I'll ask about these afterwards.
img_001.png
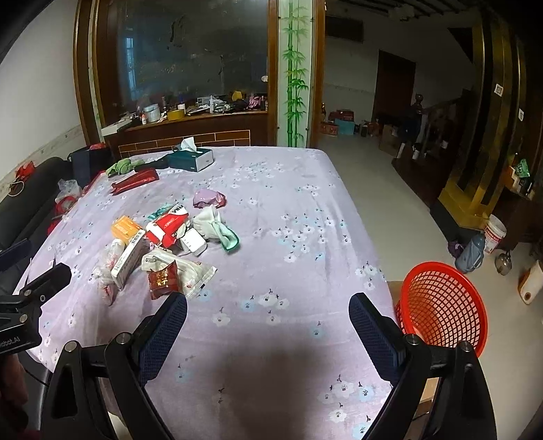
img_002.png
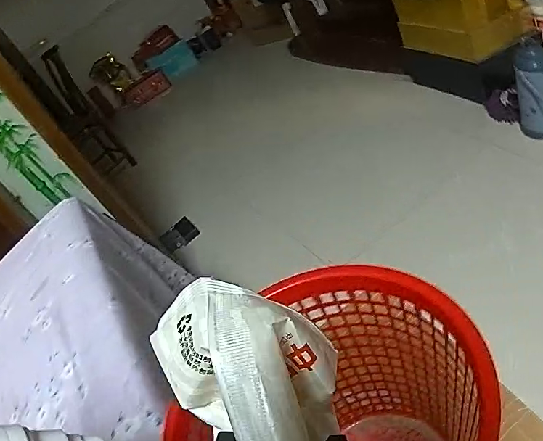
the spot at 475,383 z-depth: 21.2 cm
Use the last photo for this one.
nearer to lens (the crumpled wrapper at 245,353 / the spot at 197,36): The crumpled wrapper at 245,353
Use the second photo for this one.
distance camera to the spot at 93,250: 59.3 cm
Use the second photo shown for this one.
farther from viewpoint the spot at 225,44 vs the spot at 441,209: The spot at 225,44
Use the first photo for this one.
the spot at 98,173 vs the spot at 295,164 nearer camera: The spot at 295,164
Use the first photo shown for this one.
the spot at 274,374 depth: 20.5 cm
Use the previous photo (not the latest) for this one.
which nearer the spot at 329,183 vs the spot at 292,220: The spot at 292,220
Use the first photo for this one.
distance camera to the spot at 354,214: 46.7 cm
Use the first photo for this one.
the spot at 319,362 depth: 21.5 cm
